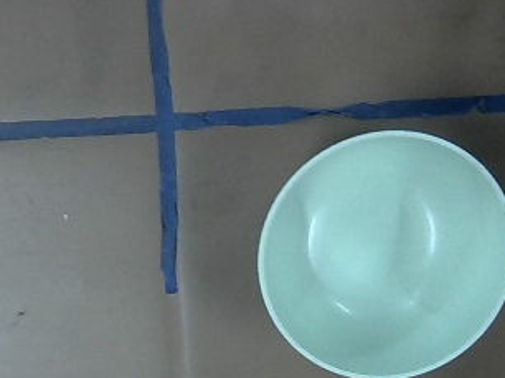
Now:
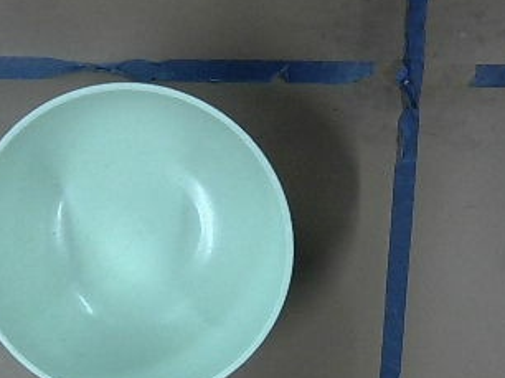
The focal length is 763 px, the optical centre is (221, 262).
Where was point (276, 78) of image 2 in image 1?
[474, 110]
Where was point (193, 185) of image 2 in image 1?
[410, 201]
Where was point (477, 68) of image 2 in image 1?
out of view
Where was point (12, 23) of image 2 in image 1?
[260, 81]
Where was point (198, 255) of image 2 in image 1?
[418, 256]
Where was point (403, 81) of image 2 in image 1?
out of view
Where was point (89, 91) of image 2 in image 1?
[357, 139]
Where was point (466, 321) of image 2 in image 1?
out of view
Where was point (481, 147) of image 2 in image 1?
out of view
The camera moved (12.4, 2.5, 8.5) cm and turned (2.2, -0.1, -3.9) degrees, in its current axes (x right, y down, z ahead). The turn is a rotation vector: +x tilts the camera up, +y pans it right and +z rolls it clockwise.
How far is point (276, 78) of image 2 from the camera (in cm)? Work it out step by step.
Match in image 1: (474, 110)
Lens distortion: small
Without the rotation = (474, 110) rotated by (-2.2, 0.1, 3.9) degrees = (483, 158)
Disparity in x = 483 - 276 = 207 px
Pixels from centre = 483 - 221 = 262 px
Depth = (focal length × move right - pixels from centre × move ahead) / disparity = (763 × 12.4 - 262 × 8.5) / 207 = (9461.2 - 2227) / 207 = 7234.2 / 207 = 34.9 cm
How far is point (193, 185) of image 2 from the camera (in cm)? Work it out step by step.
Match in image 1: (410, 201)
Lens distortion: small
Without the rotation = (410, 201) rotated by (-2.2, 0.1, 3.9) degrees = (414, 243)
Disparity in x = 414 - 193 = 221 px
Pixels from centre = 414 - 221 = 193 px
Depth = (focal length × move right - pixels from centre × move ahead) / disparity = (763 × 12.4 - 193 × 8.5) / 221 = (9461.2 - 1640.5) / 221 = 7820.7 / 221 = 35.4 cm
